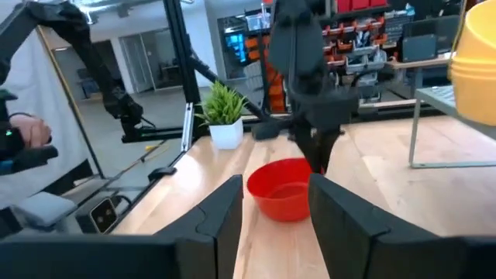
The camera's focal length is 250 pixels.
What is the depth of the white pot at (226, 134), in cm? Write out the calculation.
Actual size ≈ 7.9 cm
Edge pixels: (212, 139), (242, 132)
Apparent size = √((242 - 212)² + (139 - 132)²) = 31 px
Depth = focal length × actual size / apparent size = 250 × 7.9 / 31 = 63.7 cm
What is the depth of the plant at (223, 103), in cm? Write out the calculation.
Actual size ≈ 9.9 cm
Edge pixels: (208, 124), (233, 91)
Apparent size = √((233 - 208)² + (124 - 91)²) = 41 px
Depth = focal length × actual size / apparent size = 250 × 9.9 / 41 = 60.4 cm
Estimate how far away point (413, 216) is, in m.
0.326
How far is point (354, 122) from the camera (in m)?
0.682
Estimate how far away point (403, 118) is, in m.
0.652
